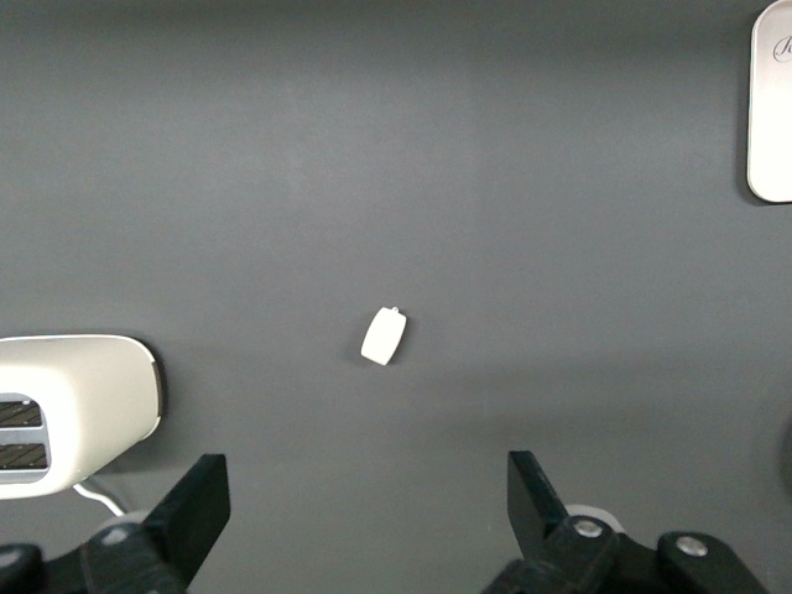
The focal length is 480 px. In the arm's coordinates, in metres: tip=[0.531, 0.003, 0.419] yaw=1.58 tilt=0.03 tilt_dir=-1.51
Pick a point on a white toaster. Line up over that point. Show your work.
White toaster: at (74, 410)
Going straight down, the gripper lands at: (402, 324)
Gap right in the image ≈ -0.304 m
Gap up in the image ≈ -0.058 m
Image right, in the arm's axes = (cos(yaw), sin(yaw)) = (cos(1.58), sin(1.58)) = (-0.009, 1.000)
Image up, in the arm's axes = (-sin(yaw), cos(yaw)) = (-1.000, -0.009)
Move = gap right × image right + gap up × image up = -0.304 × (-0.009, 1.000) + (-0.058) × (-1.000, -0.009) = (0.061, -0.303) m
New position = tip + move = (0.531, 0.003) + (0.061, -0.303) = (0.592, -0.300) m
Distance to move = √(0.061² + (-0.303)²) = 0.309 m
Lined up to begin with (within 0.02 m)? 0.309 ≥ 0.02, so no
